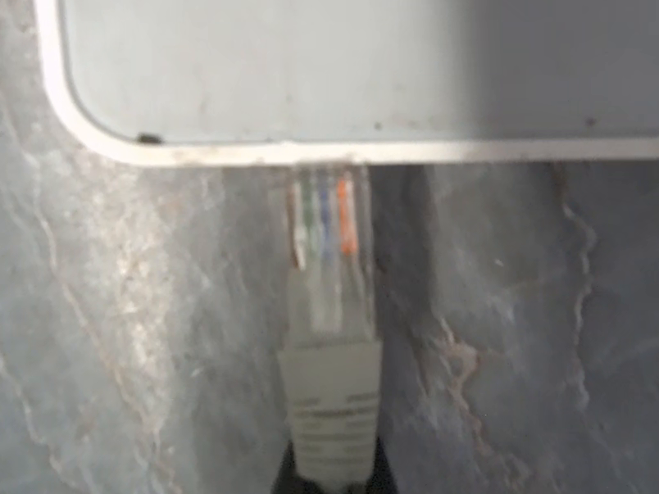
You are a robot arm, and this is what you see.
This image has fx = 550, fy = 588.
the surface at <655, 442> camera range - 10 centimeters.
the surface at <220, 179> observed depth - 9 centimeters.
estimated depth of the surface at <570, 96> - 6 centimeters.
